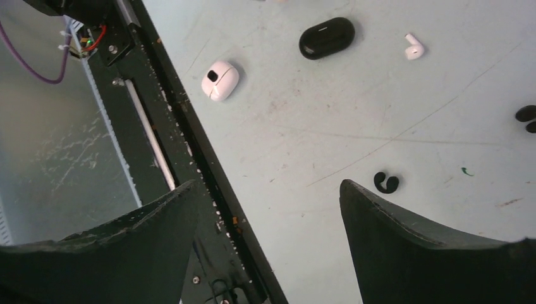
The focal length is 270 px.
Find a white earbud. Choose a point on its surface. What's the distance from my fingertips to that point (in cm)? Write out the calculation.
Where the fingertips would meet: at (268, 185), depth ≈ 14.9 cm
White earbud: at (416, 50), depth ≈ 29.5 cm
Ahead = object depth - fingertip depth = 29.5 - 14.9 = 14.6 cm
Right of the fingertips ≈ 16.0 cm
Down from the fingertips ≈ -12.9 cm
Distance = √(ahead² + right² + down²) = √(14.6² + 16.0² + (-12.9)²) = 25.2 cm
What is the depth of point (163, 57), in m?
0.450
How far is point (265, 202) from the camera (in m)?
0.359
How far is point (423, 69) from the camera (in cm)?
29.9
